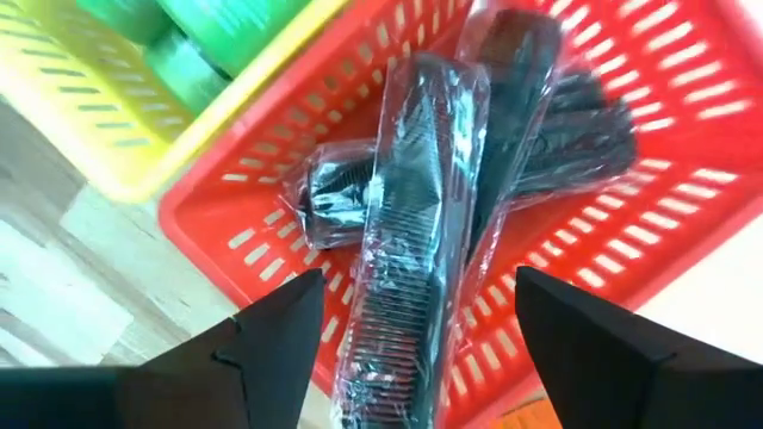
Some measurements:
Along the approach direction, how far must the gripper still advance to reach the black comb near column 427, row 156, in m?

0.006 m

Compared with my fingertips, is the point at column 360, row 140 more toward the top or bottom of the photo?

Top

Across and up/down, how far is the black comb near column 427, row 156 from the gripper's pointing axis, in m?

Left by 0.001 m / up by 0.034 m

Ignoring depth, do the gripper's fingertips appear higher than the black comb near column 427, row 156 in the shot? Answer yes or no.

No

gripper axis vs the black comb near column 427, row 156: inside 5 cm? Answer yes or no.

Yes

